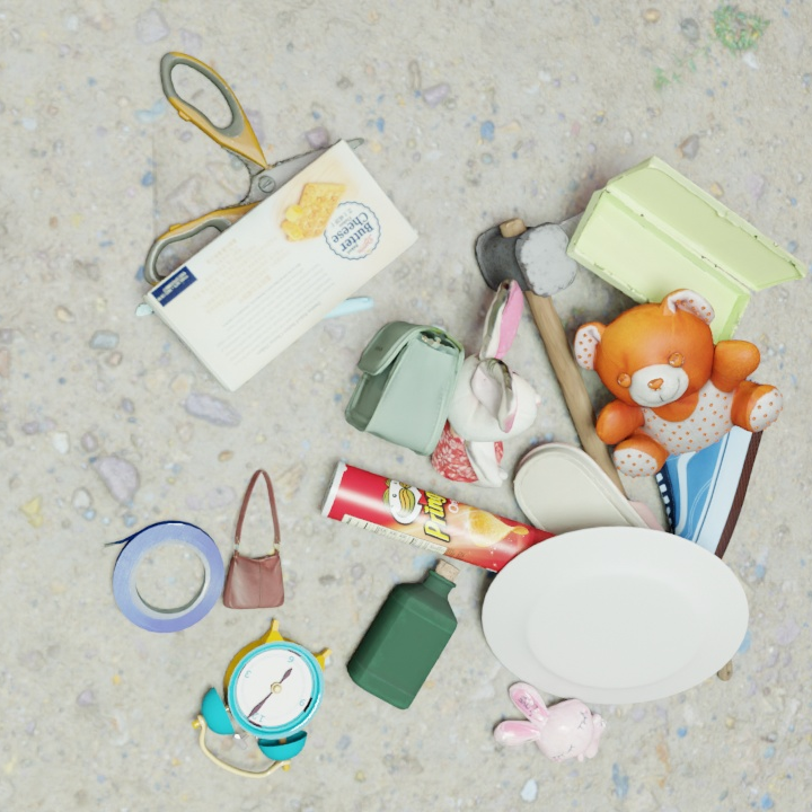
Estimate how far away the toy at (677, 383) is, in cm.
91.4
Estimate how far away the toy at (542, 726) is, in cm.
100.0
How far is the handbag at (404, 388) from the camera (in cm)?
88.9
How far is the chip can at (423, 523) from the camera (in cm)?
92.7
